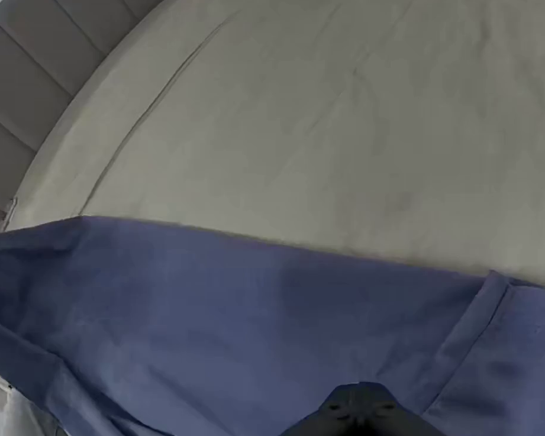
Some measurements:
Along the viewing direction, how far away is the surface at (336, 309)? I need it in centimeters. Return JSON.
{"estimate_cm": 16.2}

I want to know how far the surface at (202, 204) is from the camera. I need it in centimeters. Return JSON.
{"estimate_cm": 25.1}

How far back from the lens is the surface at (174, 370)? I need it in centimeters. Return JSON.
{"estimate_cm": 21.7}

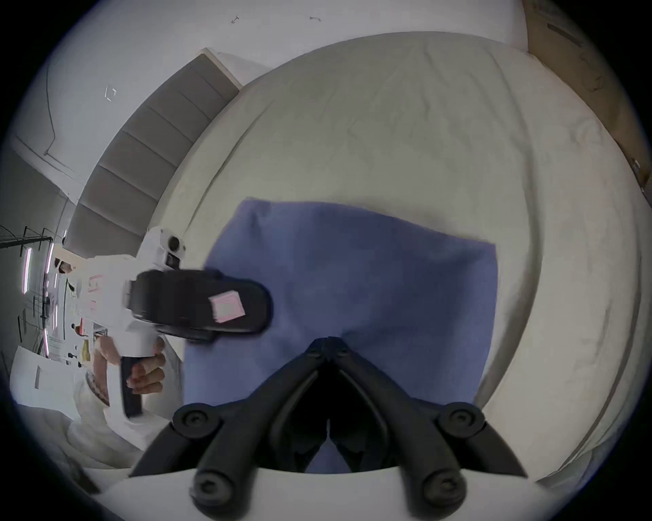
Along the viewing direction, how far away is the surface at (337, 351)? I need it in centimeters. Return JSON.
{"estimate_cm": 8.7}

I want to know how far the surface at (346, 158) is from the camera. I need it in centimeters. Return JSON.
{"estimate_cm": 19.1}

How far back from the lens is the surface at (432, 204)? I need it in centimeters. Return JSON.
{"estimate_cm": 13.9}

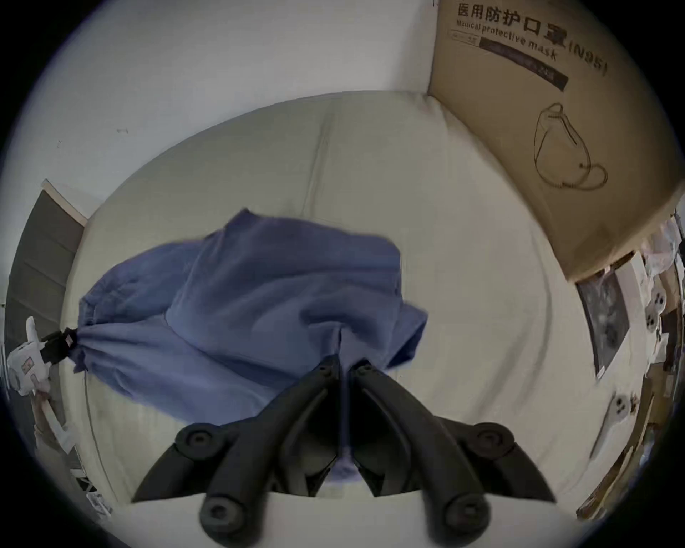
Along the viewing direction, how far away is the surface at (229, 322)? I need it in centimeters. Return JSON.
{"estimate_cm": 15.1}

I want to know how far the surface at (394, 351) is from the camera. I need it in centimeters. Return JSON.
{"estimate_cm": 13.9}

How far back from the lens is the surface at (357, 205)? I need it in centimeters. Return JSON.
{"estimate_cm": 20.8}

